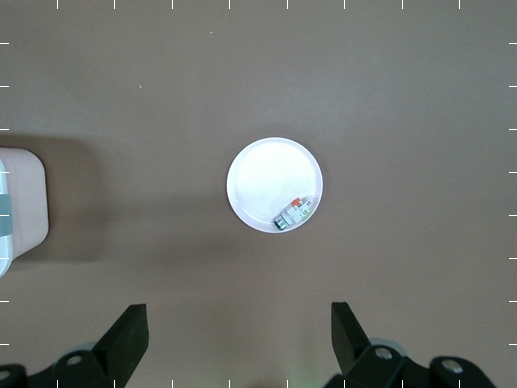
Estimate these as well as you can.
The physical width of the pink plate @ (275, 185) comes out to 185 millimeters.
